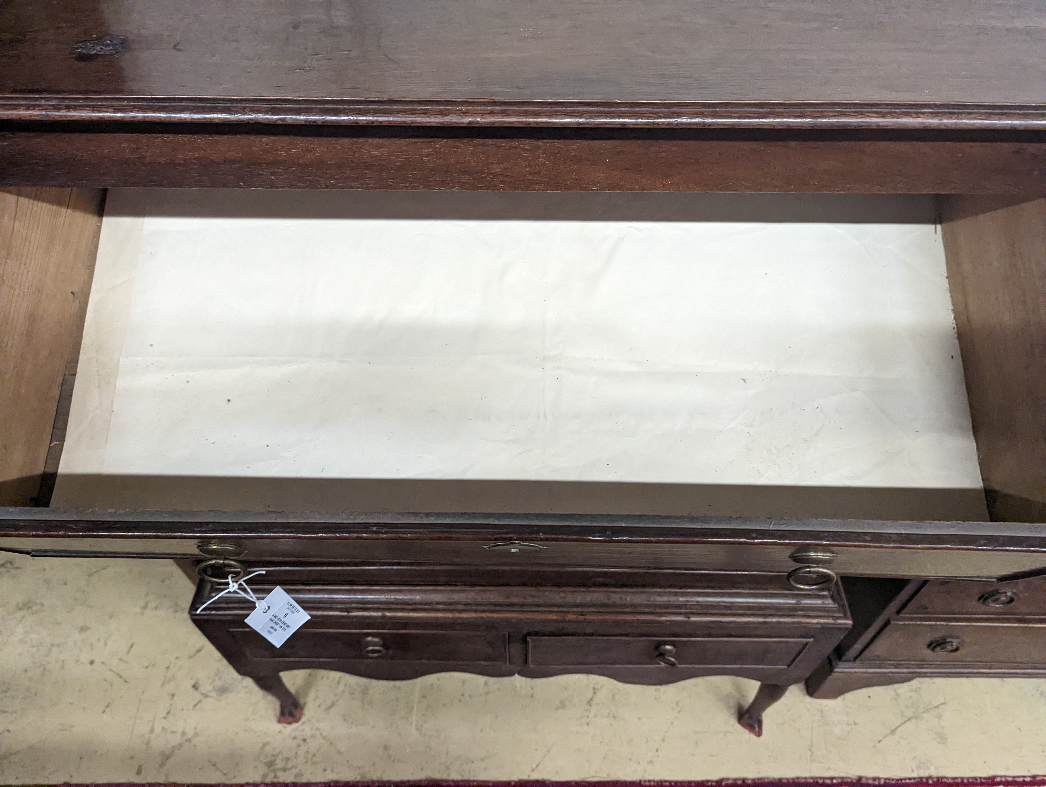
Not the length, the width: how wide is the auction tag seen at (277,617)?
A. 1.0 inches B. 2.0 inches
B
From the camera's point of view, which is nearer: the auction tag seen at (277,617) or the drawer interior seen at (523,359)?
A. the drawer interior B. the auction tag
B
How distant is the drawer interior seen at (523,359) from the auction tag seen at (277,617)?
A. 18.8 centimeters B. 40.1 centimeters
B
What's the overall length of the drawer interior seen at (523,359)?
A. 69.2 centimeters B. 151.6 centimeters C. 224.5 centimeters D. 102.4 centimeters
D
